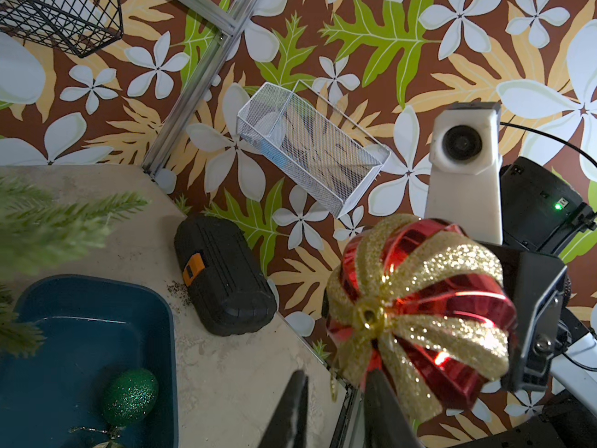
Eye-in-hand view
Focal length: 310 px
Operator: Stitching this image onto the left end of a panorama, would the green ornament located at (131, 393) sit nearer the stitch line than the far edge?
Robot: no
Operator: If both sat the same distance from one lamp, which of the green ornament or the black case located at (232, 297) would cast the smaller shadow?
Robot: the green ornament
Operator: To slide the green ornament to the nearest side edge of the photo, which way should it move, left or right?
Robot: left
